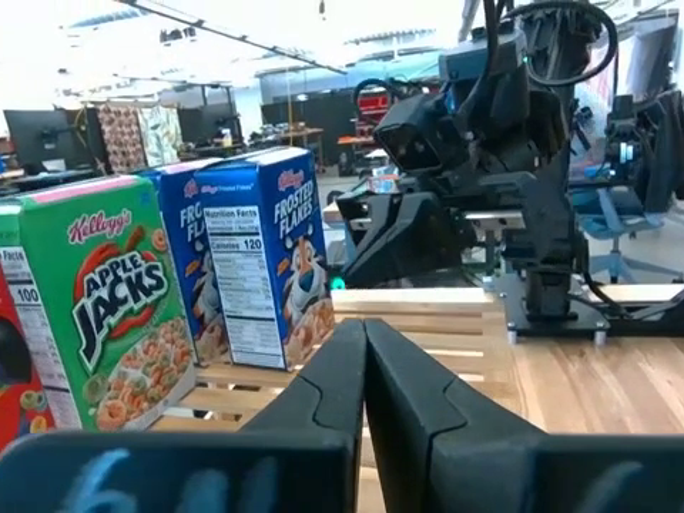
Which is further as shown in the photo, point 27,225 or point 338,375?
point 27,225

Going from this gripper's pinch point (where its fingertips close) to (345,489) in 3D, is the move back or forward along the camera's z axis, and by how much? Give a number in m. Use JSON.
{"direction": "back", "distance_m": 0.073}

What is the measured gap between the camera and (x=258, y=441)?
0.112 ft

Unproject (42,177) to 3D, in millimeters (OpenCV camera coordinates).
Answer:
(-2076, -548, 3100)

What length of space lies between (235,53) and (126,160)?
1.45 metres

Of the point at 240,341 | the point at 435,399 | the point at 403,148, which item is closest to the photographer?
the point at 435,399

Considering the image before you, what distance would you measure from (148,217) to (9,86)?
4.63m

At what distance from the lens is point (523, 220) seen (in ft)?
0.97

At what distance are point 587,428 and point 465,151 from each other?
304 mm

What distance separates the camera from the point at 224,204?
24.5cm

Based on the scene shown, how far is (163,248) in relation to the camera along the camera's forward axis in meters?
0.24

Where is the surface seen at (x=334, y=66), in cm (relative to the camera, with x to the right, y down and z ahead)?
(-7.8, -180.6, 438.8)

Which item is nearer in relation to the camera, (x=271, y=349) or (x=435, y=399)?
(x=435, y=399)

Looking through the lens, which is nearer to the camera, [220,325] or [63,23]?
[220,325]

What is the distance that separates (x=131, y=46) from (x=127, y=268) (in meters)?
4.65

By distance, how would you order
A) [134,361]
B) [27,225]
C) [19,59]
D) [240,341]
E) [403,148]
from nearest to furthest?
[27,225] → [134,361] → [240,341] → [403,148] → [19,59]

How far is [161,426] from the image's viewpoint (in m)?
0.23

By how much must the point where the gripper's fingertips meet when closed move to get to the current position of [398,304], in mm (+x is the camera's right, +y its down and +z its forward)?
(37, 17, 249)

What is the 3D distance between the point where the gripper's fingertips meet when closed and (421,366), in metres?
0.03

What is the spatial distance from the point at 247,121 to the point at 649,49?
3730mm

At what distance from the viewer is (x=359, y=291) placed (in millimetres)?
397

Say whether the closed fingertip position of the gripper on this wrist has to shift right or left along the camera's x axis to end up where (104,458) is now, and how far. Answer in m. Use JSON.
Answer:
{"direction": "left", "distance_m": 0.024}

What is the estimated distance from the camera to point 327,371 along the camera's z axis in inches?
2.96

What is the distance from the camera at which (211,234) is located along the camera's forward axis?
0.835ft

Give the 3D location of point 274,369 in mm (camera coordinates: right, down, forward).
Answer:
(-40, 67, 273)

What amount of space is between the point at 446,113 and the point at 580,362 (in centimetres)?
38.5

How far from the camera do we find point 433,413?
0.206 feet
